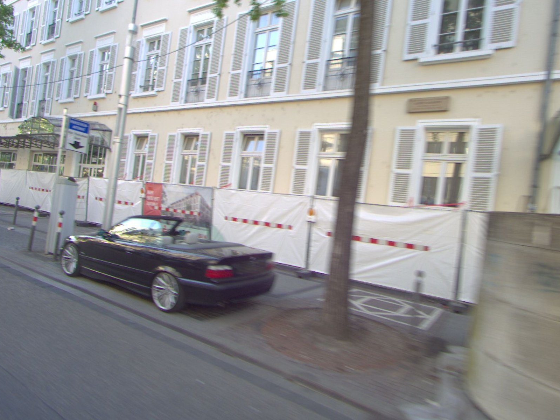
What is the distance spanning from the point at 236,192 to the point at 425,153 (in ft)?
17.2

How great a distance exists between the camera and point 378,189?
8721 mm

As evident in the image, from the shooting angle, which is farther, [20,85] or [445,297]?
[20,85]

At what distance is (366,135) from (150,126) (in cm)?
1188

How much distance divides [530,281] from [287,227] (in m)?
6.60

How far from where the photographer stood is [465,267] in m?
6.81

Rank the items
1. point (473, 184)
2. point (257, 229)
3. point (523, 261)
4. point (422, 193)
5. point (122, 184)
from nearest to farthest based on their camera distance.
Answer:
1. point (523, 261)
2. point (473, 184)
3. point (422, 193)
4. point (257, 229)
5. point (122, 184)

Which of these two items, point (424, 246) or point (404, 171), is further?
point (404, 171)

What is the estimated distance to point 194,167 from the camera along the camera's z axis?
12.9m

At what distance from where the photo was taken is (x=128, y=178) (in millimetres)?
14905

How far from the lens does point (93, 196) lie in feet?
47.4

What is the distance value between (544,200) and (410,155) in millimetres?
2893

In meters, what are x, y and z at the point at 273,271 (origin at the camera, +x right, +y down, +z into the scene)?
(-0.11, 1.01, 5.85)

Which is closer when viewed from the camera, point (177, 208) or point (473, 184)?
point (473, 184)

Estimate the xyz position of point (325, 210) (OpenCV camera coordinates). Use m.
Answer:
(1.13, 0.02, 8.41)

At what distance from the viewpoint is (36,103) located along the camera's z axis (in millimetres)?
20159

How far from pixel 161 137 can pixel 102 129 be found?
4093mm

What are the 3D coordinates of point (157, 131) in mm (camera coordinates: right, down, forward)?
(-4791, -2967, 13964)

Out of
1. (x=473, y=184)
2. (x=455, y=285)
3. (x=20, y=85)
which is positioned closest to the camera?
(x=455, y=285)

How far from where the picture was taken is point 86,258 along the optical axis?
622 cm

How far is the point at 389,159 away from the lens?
28.2 feet

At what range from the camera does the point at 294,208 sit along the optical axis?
898 centimetres

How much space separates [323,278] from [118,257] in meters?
5.04
